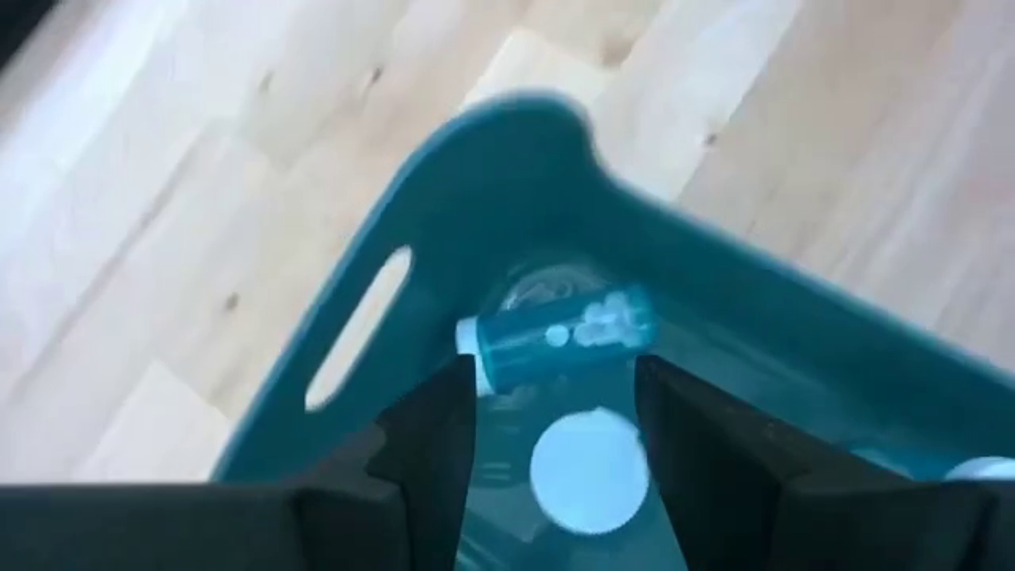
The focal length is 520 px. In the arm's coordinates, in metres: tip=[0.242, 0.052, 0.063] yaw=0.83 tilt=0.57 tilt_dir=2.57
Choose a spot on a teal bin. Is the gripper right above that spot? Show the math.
Teal bin: pixel (474, 167)
Where the gripper would land: (563, 387)
Offset right in the image ≈ -0.020 m
Offset up in the image ≈ 0.053 m
Image right, in the arm's axes = (cos(yaw), sin(yaw)) = (cos(0.83), sin(0.83)) = (0.675, 0.738)
Image up, in the arm's axes = (-sin(yaw), cos(yaw)) = (-0.738, 0.675)
Move = offset right · image right + offset up · image up = -0.020 · (0.675, 0.738) + 0.053 · (-0.738, 0.675) = (-0.053, 0.021) m
Target = tip + move = (0.242, 0.052) + (-0.053, 0.021) = (0.189, 0.073) m
Length of the move = √((-0.053)² + 0.021²) = 0.057 m
Lined up (within 0.02 m)? 0.057 ≥ 0.02, so no
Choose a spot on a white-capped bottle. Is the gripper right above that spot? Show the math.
White-capped bottle: pixel (590, 470)
Where the gripper would land: (563, 387)
Offset right in the image ≈ 0.008 m
Offset up in the image ≈ -0.020 m
Image right, in the arm's axes = (cos(yaw), sin(yaw)) = (cos(0.83), sin(0.83)) = (0.675, 0.738)
Image up, in the arm's axes = (-sin(yaw), cos(yaw)) = (-0.738, 0.675)
Move = offset right · image right + offset up · image up = 0.008 · (0.675, 0.738) + (-0.020) · (-0.738, 0.675) = (0.020, -0.008) m
Target = tip + move = (0.242, 0.052) + (0.020, -0.008) = (0.262, 0.044) m
Length of the move = √(0.020² + (-0.008)²) = 0.022 m
Lined up (within 0.02 m)? 0.022 ≥ 0.02, so no
